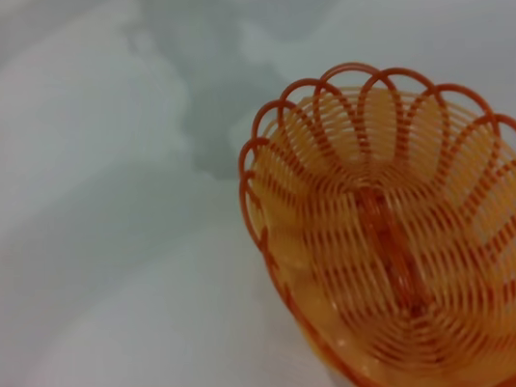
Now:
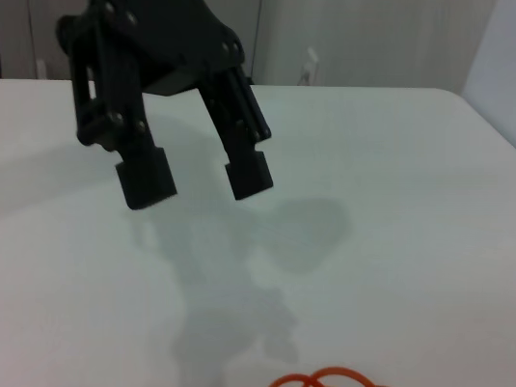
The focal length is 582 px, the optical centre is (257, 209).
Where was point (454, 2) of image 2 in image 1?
out of view
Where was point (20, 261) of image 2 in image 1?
[50, 87]
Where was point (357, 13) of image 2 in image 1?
out of view
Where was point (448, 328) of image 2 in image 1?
[458, 48]
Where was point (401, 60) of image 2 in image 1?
out of view
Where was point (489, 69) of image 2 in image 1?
out of view
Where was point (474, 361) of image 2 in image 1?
[486, 68]
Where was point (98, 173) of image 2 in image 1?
[98, 3]
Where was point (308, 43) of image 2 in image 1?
out of view
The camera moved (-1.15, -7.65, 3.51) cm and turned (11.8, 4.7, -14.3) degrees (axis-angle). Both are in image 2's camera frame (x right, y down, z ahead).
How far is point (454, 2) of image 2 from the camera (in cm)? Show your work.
Same point in image 1: out of view, so can't triangulate
Depth by eye ≈ 83.3 cm
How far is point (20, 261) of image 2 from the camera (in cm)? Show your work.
Same point in image 1: (50, 87)
Lens distortion: small
With the camera's turn undone = (50, 87) rotated by (-11.8, -4.7, 14.3) degrees = (24, 153)
Parallax in y = 153 - 261 = -108 px
Pixels from centre = 153 - 209 = -56 px
Depth = (focal length × move down - pixels from centre × move ahead) / parallax = (582 × (-7.65) - (-56) × 3.51) / (-108) = (-4452.3 - (-196.56)) / (-108) = -4255.74 / (-108) = 39.4 cm
